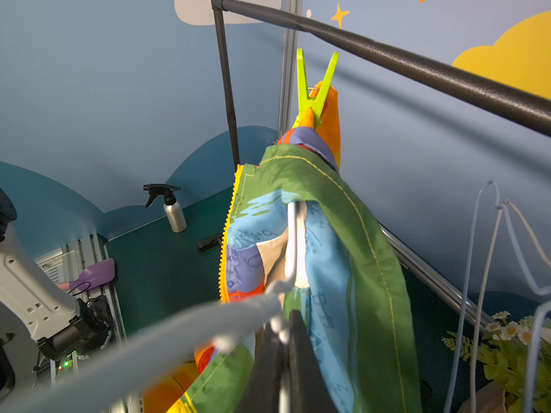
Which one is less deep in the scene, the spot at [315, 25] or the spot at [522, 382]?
I'd say the spot at [315, 25].
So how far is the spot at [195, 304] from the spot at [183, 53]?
roughly 62.4 centimeters
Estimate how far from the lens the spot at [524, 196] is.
It's roughly 43.6 centimeters from the lens.
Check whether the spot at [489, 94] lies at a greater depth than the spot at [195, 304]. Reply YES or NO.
NO
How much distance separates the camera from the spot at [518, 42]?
That's 35.7 centimeters.
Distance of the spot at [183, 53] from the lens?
Roughly 60.3 centimeters.
